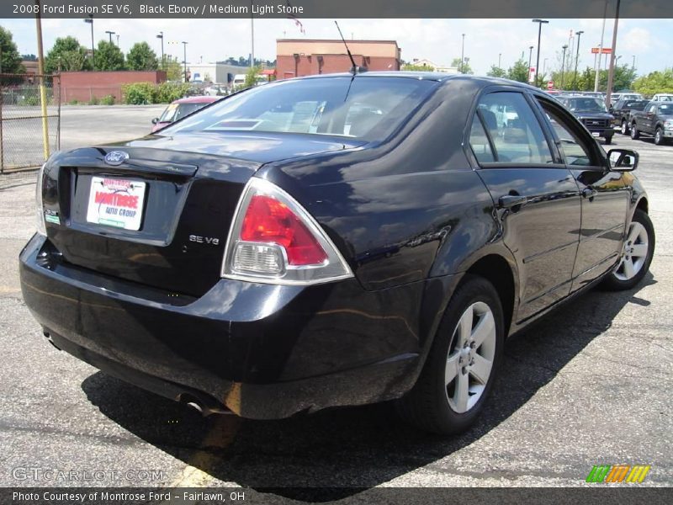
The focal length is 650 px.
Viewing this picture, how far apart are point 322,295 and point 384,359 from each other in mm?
410

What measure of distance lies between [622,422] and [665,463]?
1.18 feet

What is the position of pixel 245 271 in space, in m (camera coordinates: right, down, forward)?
(-0.31, 0.07, 2.24)

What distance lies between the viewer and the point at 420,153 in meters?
2.76

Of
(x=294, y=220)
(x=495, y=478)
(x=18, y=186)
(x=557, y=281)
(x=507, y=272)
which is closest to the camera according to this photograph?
(x=294, y=220)

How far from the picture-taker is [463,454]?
9.34 ft

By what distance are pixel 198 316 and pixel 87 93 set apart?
71.5 m

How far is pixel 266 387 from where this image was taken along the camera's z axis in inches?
87.0

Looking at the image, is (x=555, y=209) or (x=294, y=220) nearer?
(x=294, y=220)

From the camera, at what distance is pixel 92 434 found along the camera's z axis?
291cm

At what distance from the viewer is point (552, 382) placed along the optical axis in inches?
143

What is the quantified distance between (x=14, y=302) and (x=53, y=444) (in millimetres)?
2313

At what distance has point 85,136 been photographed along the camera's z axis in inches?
941

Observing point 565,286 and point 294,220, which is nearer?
point 294,220

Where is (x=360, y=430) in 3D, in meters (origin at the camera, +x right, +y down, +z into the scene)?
(0.11, 0.83, 3.03)

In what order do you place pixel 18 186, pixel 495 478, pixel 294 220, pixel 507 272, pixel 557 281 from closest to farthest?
pixel 294 220 → pixel 495 478 → pixel 507 272 → pixel 557 281 → pixel 18 186

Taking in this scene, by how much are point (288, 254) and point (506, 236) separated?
1.29 meters

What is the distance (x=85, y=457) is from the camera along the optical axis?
8.93 feet

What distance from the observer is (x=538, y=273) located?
11.5 ft

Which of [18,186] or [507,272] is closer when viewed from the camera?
[507,272]

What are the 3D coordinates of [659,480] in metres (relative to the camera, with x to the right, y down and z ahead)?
(1.33, 0.94, 2.68)

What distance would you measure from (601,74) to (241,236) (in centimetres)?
7807

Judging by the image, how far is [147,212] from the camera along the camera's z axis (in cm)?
246
